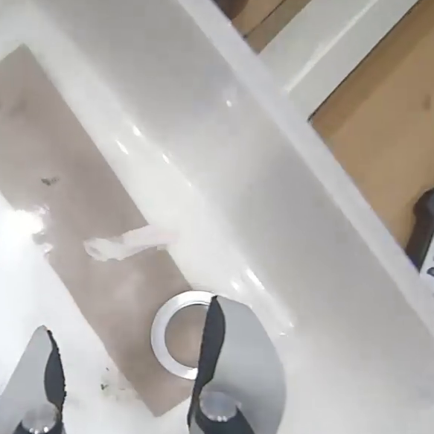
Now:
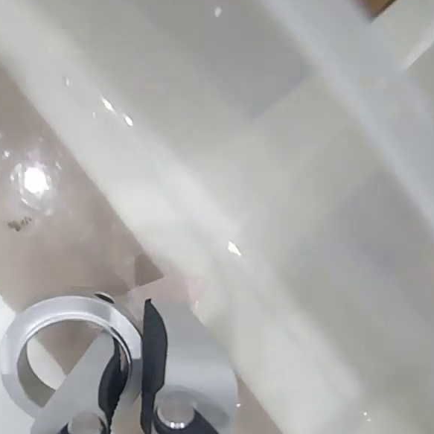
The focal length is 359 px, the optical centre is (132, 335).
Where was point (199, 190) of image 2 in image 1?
[175, 164]
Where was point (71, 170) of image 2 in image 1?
[89, 146]
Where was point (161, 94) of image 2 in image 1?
[150, 102]
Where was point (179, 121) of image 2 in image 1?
[162, 119]
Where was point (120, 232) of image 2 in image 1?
[121, 190]
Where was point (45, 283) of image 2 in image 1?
[65, 223]
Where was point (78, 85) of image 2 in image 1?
[97, 93]
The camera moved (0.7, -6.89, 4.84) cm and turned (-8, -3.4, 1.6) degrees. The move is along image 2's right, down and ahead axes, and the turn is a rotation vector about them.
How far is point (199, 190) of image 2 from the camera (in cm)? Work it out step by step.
In image 1: (175, 164)
Lens distortion: small
Corrected for the turn = (175, 164) rotated by (8, 3.4, -1.6) degrees = (195, 94)
Parallax in y = 94 - 190 = -96 px
Pixels from centre = 94 - 335 = -241 px
Depth = (focal length * move down - pixels from centre * move ahead) / parallax = (359 * (-6.89) - (-241) * 4.84) / (-96) = (-2473.51 - (-1166.44)) / (-96) = -1307.07 / (-96) = 13.6 cm
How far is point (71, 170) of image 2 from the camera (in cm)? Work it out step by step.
In image 1: (89, 146)
Lens distortion: small
Corrected for the turn = (89, 146) rotated by (8, 3.4, -1.6) degrees = (101, 79)
Parallax in y = 79 - 170 = -91 px
Pixels from centre = 79 - 335 = -256 px
Depth = (focal length * move down - pixels from centre * move ahead) / parallax = (359 * (-6.89) - (-256) * 4.84) / (-91) = (-2473.51 - (-1239.04)) / (-91) = -1234.47 / (-91) = 13.6 cm
